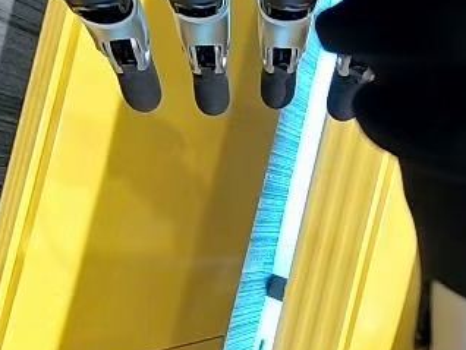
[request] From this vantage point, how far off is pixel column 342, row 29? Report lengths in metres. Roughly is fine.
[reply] Its depth is about 0.06m.
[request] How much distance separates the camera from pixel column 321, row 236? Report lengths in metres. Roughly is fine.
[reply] Close to 0.25m.
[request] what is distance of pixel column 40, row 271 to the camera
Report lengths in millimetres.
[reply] It's 474mm away.
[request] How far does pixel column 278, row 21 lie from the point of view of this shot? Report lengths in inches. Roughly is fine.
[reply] I'd say 6in.
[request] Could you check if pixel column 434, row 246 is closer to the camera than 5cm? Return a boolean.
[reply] False
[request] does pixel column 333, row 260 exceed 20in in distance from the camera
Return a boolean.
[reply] False
